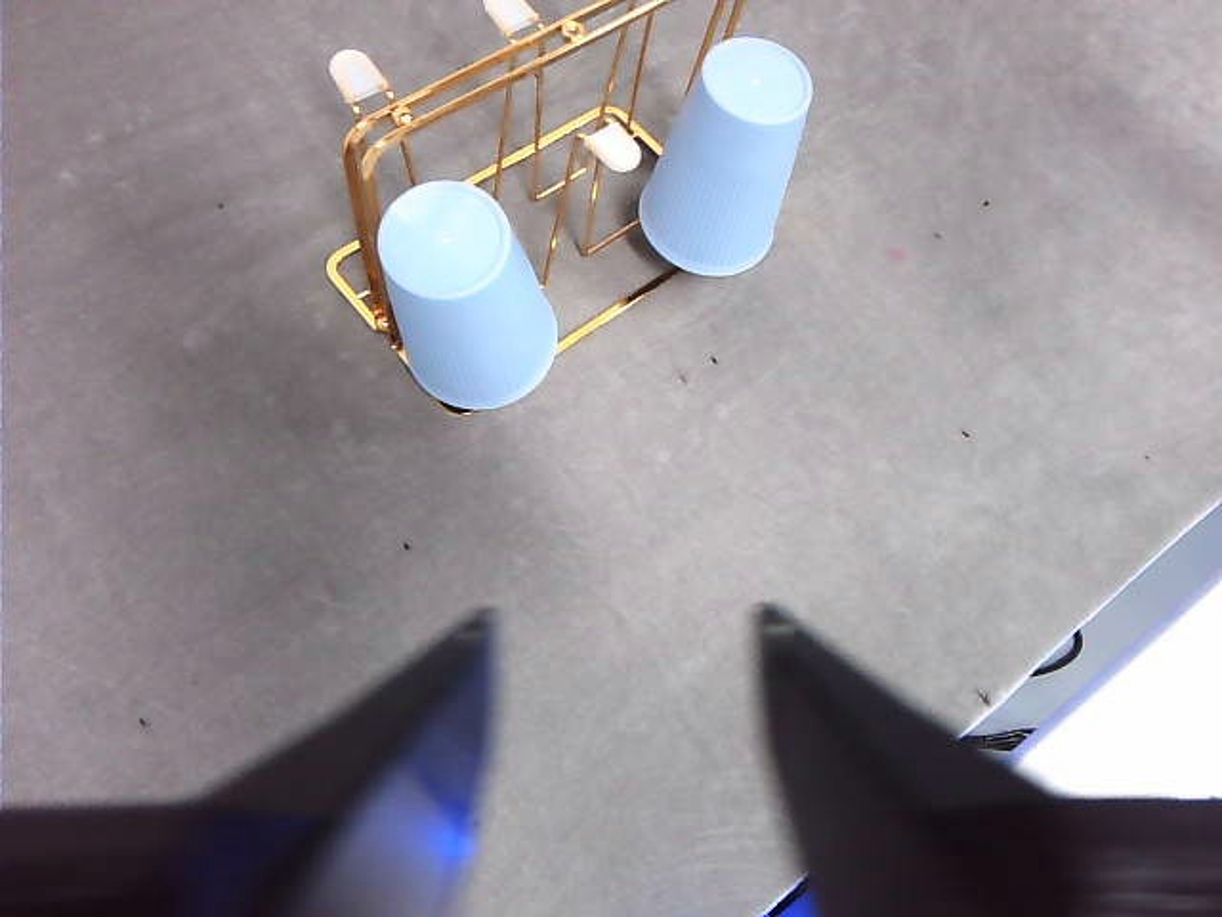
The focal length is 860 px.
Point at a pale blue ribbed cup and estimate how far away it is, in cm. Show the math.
Pixel: (715, 191)
Edges: (691, 272), (757, 38)
Size in pixels = √((757 - 691)² + (272 - 38)²) = 243 px
True size ≈ 12.6 cm
Distance = focal length · true size / size in pixels = 860 · 12.6 / 243 = 44.6 cm
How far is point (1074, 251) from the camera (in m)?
0.619
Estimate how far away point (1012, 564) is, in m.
0.520
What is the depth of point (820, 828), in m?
0.100
